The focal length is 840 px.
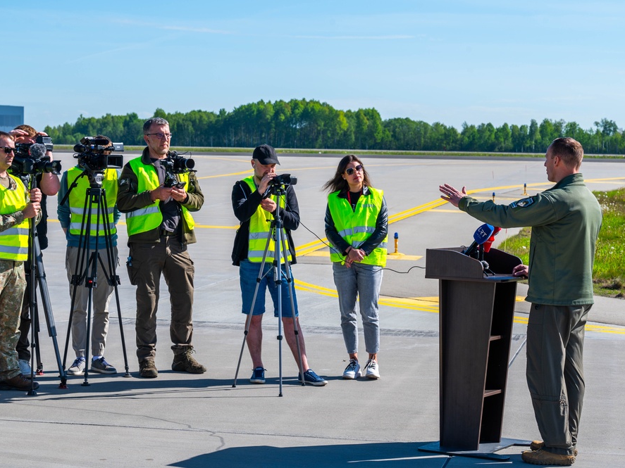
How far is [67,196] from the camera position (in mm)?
8509

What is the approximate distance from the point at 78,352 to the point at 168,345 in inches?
51.9

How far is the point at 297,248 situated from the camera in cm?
1839

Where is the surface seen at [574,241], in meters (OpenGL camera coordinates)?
(1.75, -0.05, -5.59)

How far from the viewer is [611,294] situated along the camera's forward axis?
526 inches

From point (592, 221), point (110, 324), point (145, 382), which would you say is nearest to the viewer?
point (592, 221)

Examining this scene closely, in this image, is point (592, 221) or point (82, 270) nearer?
point (592, 221)

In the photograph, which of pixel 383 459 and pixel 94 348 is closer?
pixel 383 459

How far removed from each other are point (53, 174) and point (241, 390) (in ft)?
8.74

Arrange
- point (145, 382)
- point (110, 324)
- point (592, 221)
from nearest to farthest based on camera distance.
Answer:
point (592, 221) → point (145, 382) → point (110, 324)

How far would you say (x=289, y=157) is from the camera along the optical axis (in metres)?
79.4

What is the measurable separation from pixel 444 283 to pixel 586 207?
108 centimetres

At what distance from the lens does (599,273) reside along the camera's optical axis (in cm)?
1492

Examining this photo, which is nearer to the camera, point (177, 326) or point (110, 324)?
point (177, 326)

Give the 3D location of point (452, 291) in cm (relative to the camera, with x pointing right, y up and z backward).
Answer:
(98, -40, -586)

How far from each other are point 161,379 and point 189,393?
69 cm

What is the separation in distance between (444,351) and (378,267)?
2.43 meters

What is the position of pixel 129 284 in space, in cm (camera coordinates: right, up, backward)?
(-291, -80, -1331)

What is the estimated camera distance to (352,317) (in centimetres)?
823

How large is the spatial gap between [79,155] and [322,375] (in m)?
3.17

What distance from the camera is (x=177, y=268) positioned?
8.26m

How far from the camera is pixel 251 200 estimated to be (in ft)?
25.5

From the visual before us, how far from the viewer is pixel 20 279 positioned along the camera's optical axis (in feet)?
24.6
